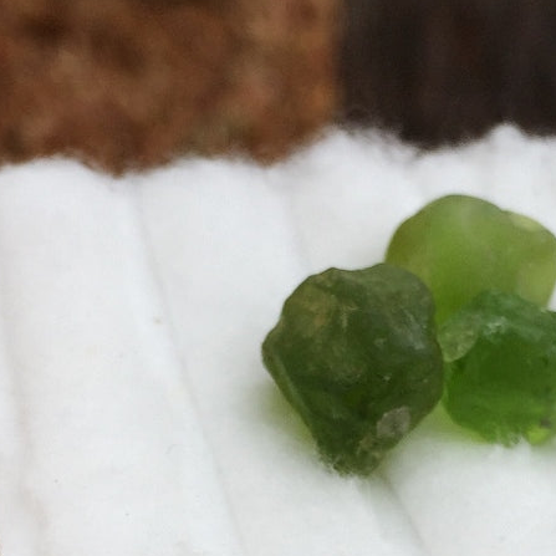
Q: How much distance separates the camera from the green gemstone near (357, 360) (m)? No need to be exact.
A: ~0.12 m
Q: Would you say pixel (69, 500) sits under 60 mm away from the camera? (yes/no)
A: no
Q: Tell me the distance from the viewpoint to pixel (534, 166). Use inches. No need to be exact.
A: ~6 in
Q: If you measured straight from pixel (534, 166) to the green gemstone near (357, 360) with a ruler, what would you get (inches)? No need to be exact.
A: ~2 in
